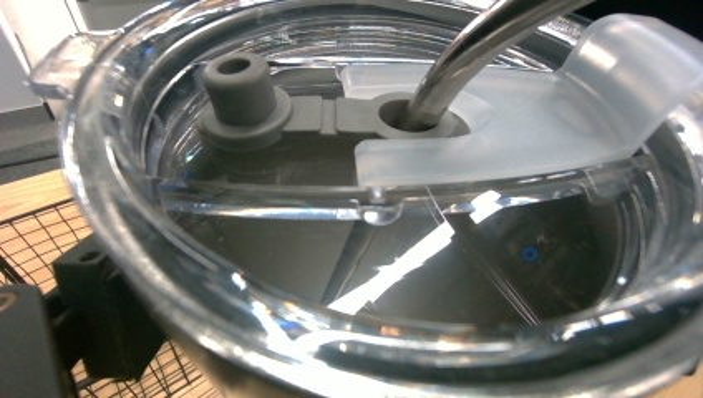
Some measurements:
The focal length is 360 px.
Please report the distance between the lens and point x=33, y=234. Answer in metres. 0.32 m
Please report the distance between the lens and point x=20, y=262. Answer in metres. 0.30 m
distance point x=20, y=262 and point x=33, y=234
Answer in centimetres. 3 cm
